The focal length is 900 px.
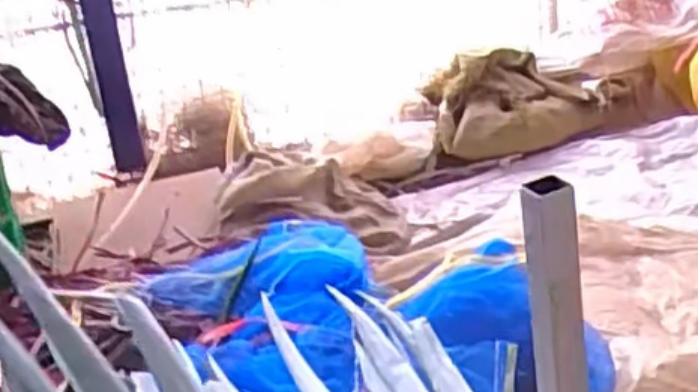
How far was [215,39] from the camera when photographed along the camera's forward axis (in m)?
1.620

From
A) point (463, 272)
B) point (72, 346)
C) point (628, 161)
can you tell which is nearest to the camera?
point (72, 346)

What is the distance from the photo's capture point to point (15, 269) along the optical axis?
70.9 centimetres

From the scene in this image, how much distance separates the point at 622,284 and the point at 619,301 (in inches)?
2.83

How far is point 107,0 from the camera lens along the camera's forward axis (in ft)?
5.146

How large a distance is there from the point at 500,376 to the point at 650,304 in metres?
0.434

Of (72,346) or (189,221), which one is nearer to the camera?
(72,346)

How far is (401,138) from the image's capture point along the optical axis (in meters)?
1.741

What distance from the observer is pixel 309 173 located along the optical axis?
5.066ft

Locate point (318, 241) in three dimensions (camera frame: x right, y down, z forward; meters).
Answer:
(-0.038, 0.058, 1.184)

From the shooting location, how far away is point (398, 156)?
1.757 metres

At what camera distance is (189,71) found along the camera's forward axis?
5.462 ft

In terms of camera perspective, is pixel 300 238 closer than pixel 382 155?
Yes

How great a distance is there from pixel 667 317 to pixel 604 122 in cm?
69.7

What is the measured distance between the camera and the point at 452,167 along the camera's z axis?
1.748m

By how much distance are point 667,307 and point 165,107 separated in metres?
0.984

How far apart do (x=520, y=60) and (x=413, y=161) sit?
1.204ft

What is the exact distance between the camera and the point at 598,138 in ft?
5.903

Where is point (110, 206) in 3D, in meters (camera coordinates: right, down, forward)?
(-0.420, 0.018, 1.642)

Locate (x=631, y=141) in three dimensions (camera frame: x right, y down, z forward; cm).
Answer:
(57.7, -11.0, 179.6)

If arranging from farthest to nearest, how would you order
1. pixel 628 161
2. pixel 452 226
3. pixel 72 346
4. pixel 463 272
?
pixel 628 161
pixel 452 226
pixel 463 272
pixel 72 346

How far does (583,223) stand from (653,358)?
40.7 cm

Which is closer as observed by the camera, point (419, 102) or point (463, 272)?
point (463, 272)
